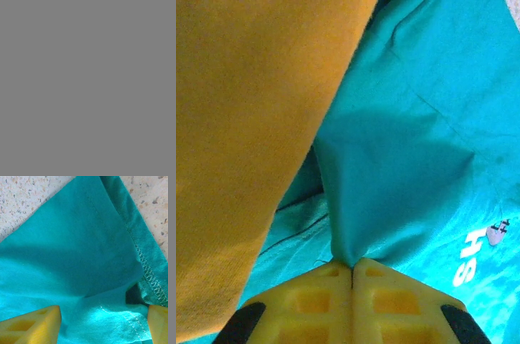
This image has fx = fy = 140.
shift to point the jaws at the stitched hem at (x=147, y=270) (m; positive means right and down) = (+0.03, -0.03)
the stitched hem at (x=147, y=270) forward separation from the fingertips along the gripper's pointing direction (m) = 0.01
